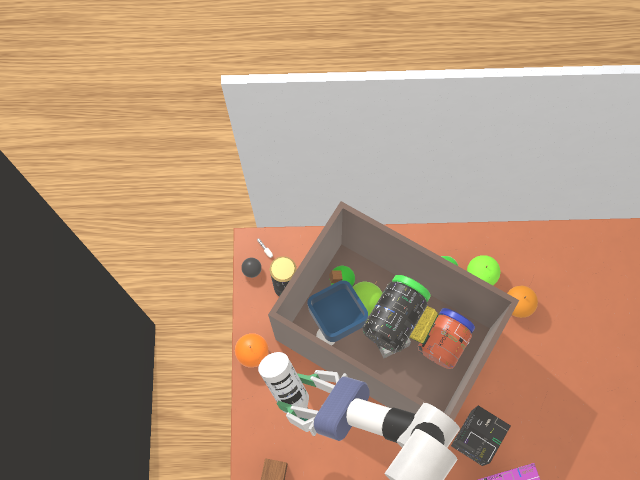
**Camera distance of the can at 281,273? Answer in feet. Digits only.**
5.3

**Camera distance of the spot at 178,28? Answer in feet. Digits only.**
10.0

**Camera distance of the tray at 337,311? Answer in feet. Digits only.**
5.4

